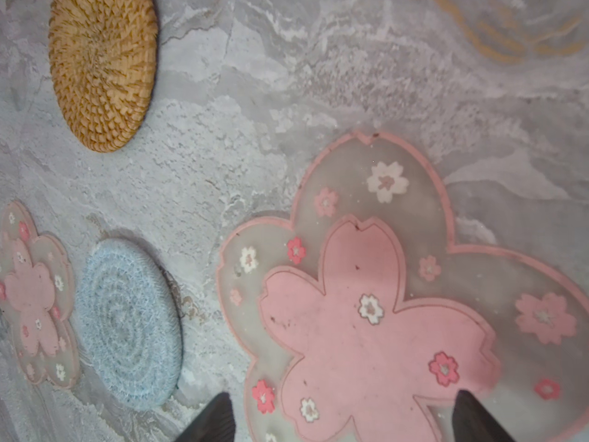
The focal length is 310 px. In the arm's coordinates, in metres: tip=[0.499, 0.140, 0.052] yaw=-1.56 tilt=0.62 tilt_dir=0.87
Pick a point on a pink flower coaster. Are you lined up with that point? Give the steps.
Pink flower coaster: at (376, 316)
Going straight down, the gripper lands at: (375, 362)
Offset right in the image ~ 0.001 m
Offset up in the image ~ 0.018 m
Image right, in the arm's axes = (cos(yaw), sin(yaw)) = (cos(-1.56), sin(-1.56)) = (0.011, -1.000)
Image up, in the arm's axes = (-sin(yaw), cos(yaw)) = (1.000, 0.011)
Move = offset right * image right + offset up * image up = 0.001 * (0.011, -1.000) + 0.018 * (1.000, 0.011) = (0.018, -0.001) m
New position = tip + move = (0.499, 0.140) + (0.018, -0.001) = (0.517, 0.139) m
Distance to move = sqrt(0.018**2 + (-0.001)**2) = 0.018 m
Lined up (within 0.02 m)? 0.018 < 0.02, so yes
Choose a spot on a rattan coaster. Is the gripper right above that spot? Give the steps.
Rattan coaster: at (102, 27)
Going straight down, the gripper lands at: (375, 362)
Offset right in the image ~ -0.161 m
Offset up in the image ~ 0.152 m
Image right, in the arm's axes = (cos(yaw), sin(yaw)) = (cos(-1.56), sin(-1.56)) = (0.011, -1.000)
Image up, in the arm's axes = (-sin(yaw), cos(yaw)) = (1.000, 0.011)
Move = offset right * image right + offset up * image up = -0.161 * (0.011, -1.000) + 0.152 * (1.000, 0.011) = (0.150, 0.163) m
New position = tip + move = (0.499, 0.140) + (0.150, 0.163) = (0.649, 0.303) m
Distance to move = sqrt(0.150**2 + 0.163**2) = 0.222 m
Lined up (within 0.02 m)? 0.222 >= 0.02, so no
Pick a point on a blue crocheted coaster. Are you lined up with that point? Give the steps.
Blue crocheted coaster: at (130, 332)
Going straight down, the gripper lands at: (375, 362)
Offset right in the image ~ -0.161 m
Offset up in the image ~ -0.015 m, ignoring height (the point only appears above the landing spot because of the viewpoint)
Image right, in the arm's axes = (cos(yaw), sin(yaw)) = (cos(-1.56), sin(-1.56)) = (0.011, -1.000)
Image up, in the arm's axes = (-sin(yaw), cos(yaw)) = (1.000, 0.011)
Move = offset right * image right + offset up * image up = -0.161 * (0.011, -1.000) + (-0.015) * (1.000, 0.011) = (-0.017, 0.161) m
New position = tip + move = (0.499, 0.140) + (-0.017, 0.161) = (0.482, 0.301) m
Distance to move = sqrt((-0.017)**2 + 0.161**2) = 0.162 m
Lined up (within 0.02 m)? 0.162 >= 0.02, so no
